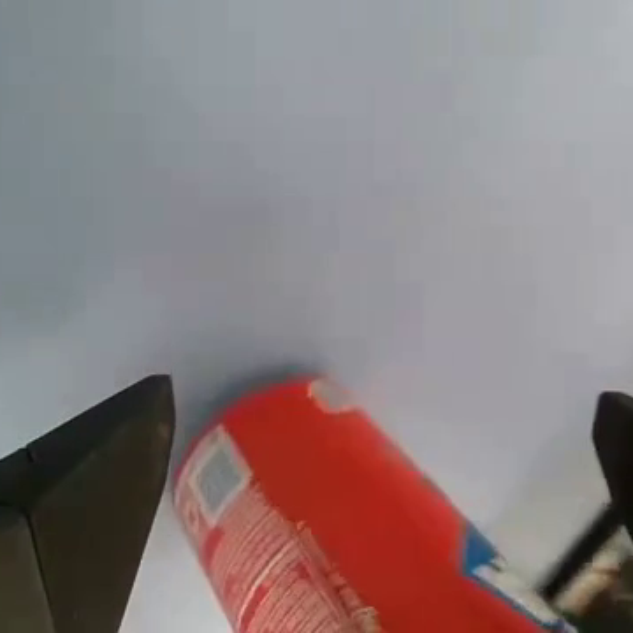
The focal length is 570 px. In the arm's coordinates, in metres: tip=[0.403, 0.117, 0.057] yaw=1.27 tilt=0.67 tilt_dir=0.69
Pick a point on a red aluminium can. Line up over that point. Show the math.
Red aluminium can: pixel (341, 551)
Spot straight below the gripper: (274, 280)
Error right in the image ≈ -0.016 m (as if seen from straight overhead; perspective puts the point's pixel right of the landing spot)
Error up in the image ≈ -0.030 m
Image right, in the arm's axes = (cos(yaw), sin(yaw)) = (cos(1.27), sin(1.27)) = (0.296, 0.955)
Image up, in the arm's axes = (-sin(yaw), cos(yaw)) = (-0.955, 0.296)
Move = error right * image right + error up * image up = -0.016 * (0.296, 0.955) + (-0.030) * (-0.955, 0.296) = (0.024, -0.024) m
Target = tip + move = (0.403, 0.117) + (0.024, -0.024) = (0.427, 0.093) m
Length of the move = sqrt(0.024^2 + (-0.024)^2) = 0.034 m
Lined up to begin with (within 0.02 m)? 0.034 >= 0.02, so no
